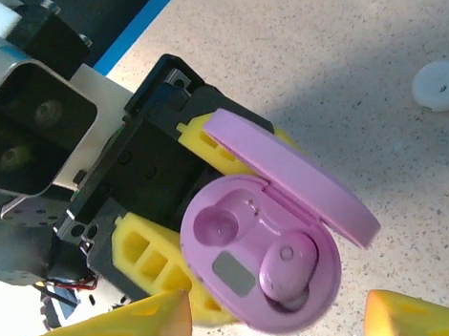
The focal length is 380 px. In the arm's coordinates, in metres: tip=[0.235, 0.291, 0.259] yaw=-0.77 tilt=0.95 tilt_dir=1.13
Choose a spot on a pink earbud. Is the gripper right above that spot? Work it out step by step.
Pink earbud: at (288, 267)
Where the gripper would land: (307, 314)
Error right in the image: about -0.003 m
Error up in the image: about 0.013 m
Image right, in the arm's axes = (cos(yaw), sin(yaw)) = (cos(-0.77), sin(-0.77)) = (0.718, -0.696)
Image up, in the arm's axes = (-sin(yaw), cos(yaw)) = (0.696, 0.718)
Move = error right * image right + error up * image up = -0.003 * (0.718, -0.696) + 0.013 * (0.696, 0.718) = (0.007, 0.011) m
Target = tip + move = (0.235, 0.291) + (0.007, 0.011) = (0.242, 0.302) m
Length of the move = sqrt(0.007^2 + 0.011^2) = 0.013 m
Lined up (within 0.02 m)? 0.013 < 0.02, so yes
